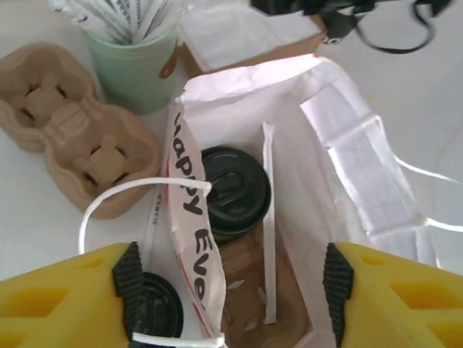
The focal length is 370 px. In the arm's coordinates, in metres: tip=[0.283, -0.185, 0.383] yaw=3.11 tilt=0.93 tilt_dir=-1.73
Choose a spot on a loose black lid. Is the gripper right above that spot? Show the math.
Loose black lid: at (156, 306)
Where the gripper would land: (194, 287)
Offset right in the picture ≈ -0.025 m
Offset up in the picture ≈ -0.009 m
Picture right, in the arm's axes = (cos(yaw), sin(yaw)) = (cos(3.11), sin(3.11)) = (-1.000, 0.032)
Picture up, in the arm's axes = (-sin(yaw), cos(yaw)) = (-0.032, -1.000)
Move = offset right · picture right + offset up · picture up = -0.025 · (-1.000, 0.032) + (-0.009) · (-0.032, -1.000) = (0.025, 0.008) m
Target = tip + move = (0.283, -0.185) + (0.025, 0.008) = (0.308, -0.177) m
Length of the move = √(0.025² + 0.008²) = 0.026 m
Lined up (within 0.02 m)? 0.026 ≥ 0.02, so no
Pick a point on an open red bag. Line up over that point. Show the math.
Open red bag: at (345, 135)
Where the gripper would land: (194, 287)
Offset right in the picture ≈ 0.108 m
Offset up in the picture ≈ 0.101 m
Picture right, in the arm's axes = (cos(yaw), sin(yaw)) = (cos(3.11), sin(3.11)) = (-1.000, 0.032)
Picture up, in the arm's axes = (-sin(yaw), cos(yaw)) = (-0.032, -1.000)
Move = offset right · picture right + offset up · picture up = 0.108 · (-1.000, 0.032) + 0.101 · (-0.032, -1.000) = (-0.111, -0.098) m
Target = tip + move = (0.283, -0.185) + (-0.111, -0.098) = (0.172, -0.283) m
Length of the move = √((-0.111)² + (-0.098)²) = 0.148 m
Lined up before moving (within 0.02 m)? 0.148 ≥ 0.02, so no
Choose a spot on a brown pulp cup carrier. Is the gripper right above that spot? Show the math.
Brown pulp cup carrier: at (68, 126)
Where the gripper would land: (194, 287)
Offset right in the picture ≈ -0.129 m
Offset up in the picture ≈ 0.163 m
Picture right, in the arm's axes = (cos(yaw), sin(yaw)) = (cos(3.11), sin(3.11)) = (-1.000, 0.032)
Picture up, in the arm's axes = (-sin(yaw), cos(yaw)) = (-0.032, -1.000)
Move = offset right · picture right + offset up · picture up = -0.129 · (-1.000, 0.032) + 0.163 · (-0.032, -1.000) = (0.124, -0.167) m
Target = tip + move = (0.283, -0.185) + (0.124, -0.167) = (0.407, -0.352) m
Length of the move = √(0.124² + (-0.167)²) = 0.208 m
Lined up (within 0.02 m)? 0.208 ≥ 0.02, so no
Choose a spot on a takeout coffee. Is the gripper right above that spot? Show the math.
Takeout coffee: at (234, 191)
Where the gripper would land: (194, 287)
Offset right in the picture ≈ 0.043 m
Offset up in the picture ≈ 0.089 m
Picture right, in the arm's axes = (cos(yaw), sin(yaw)) = (cos(3.11), sin(3.11)) = (-1.000, 0.032)
Picture up, in the arm's axes = (-sin(yaw), cos(yaw)) = (-0.032, -1.000)
Move = offset right · picture right + offset up · picture up = 0.043 · (-1.000, 0.032) + 0.089 · (-0.032, -1.000) = (-0.046, -0.088) m
Target = tip + move = (0.283, -0.185) + (-0.046, -0.088) = (0.237, -0.273) m
Length of the move = √((-0.046)² + (-0.088)²) = 0.099 m
Lined up (within 0.02 m)? 0.099 ≥ 0.02, so no
